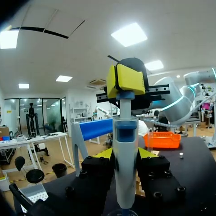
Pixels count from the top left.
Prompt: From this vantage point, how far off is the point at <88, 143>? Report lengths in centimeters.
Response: Roughly 345.5 cm.

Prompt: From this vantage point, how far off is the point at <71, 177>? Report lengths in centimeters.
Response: Roughly 35.8 cm.

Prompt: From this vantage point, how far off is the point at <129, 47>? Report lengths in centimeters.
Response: Roughly 202.7 cm.

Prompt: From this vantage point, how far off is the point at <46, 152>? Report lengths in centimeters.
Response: Roughly 222.1 cm.

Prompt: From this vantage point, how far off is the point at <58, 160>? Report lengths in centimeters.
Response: Roughly 197.2 cm.

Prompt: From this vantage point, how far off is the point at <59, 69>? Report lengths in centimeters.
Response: Roughly 274.8 cm.

